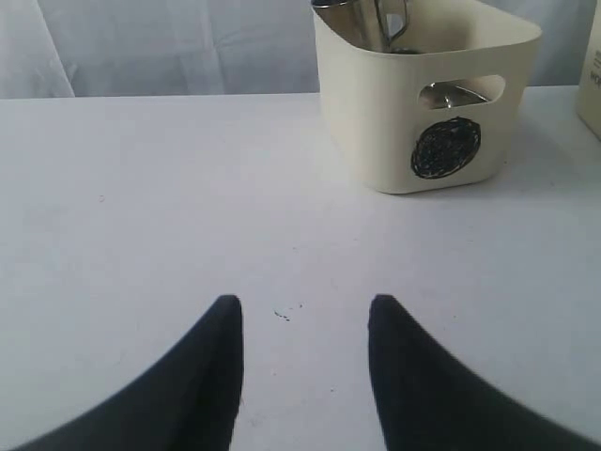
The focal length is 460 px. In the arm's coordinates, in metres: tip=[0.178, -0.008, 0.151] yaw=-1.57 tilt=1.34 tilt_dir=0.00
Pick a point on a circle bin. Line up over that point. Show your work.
Circle bin: at (375, 141)
Spot straight below the gripper: below the image
Gap right in the image ≈ 0.068 m
Gap up in the image ≈ 0.301 m
Image right, in the arm's axes = (cos(yaw), sin(yaw)) = (cos(-1.57), sin(-1.57)) = (0.001, -1.000)
Image up, in the arm's axes = (-sin(yaw), cos(yaw)) = (1.000, 0.001)
Move = gap right * image right + gap up * image up = 0.068 * (0.001, -1.000) + 0.301 * (1.000, 0.001) = (0.301, -0.068) m
New position = tip + move = (0.178, -0.008) + (0.301, -0.068) = (0.479, -0.076) m
Length of the move = sqrt(0.301^2 + (-0.068)^2) = 0.309 m
Lined up already (within 0.02 m)? 0.309 >= 0.02, so no
